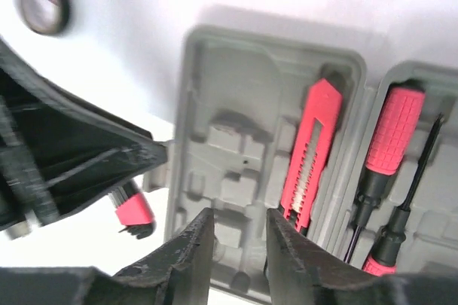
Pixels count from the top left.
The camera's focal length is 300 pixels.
Prompt: To separate the red-handled screwdriver at column 404, row 101 from the gripper, is it good advice to move the red-handled screwdriver at column 404, row 101 toward the camera image's left?
Response: No.

Prompt: Splitting the image down the middle, would the right piece hold more or less of the thin screwdriver at column 380, row 261 than the left piece?
Response: More.

Prompt: In photo terms, if a rope tied to the thin screwdriver at column 380, row 261 is pulled leftwards, does the thin screwdriver at column 380, row 261 move toward the centre or away from the centre?
Response: Toward the centre.

